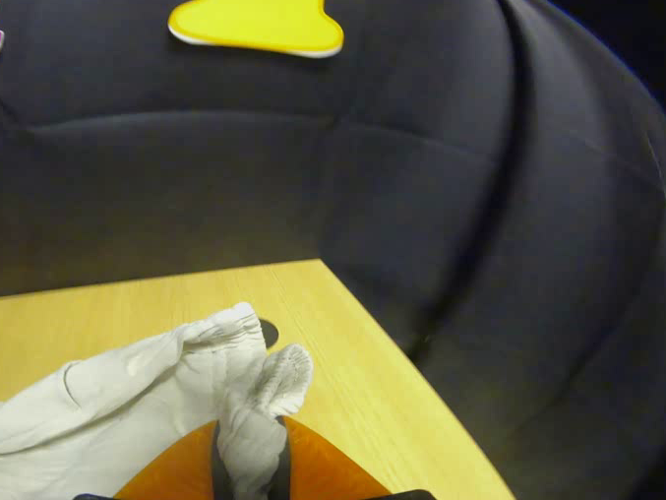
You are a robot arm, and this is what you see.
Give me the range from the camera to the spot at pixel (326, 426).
189 mm
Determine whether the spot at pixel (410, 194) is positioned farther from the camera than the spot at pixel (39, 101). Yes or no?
yes
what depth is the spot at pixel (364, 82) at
258 mm
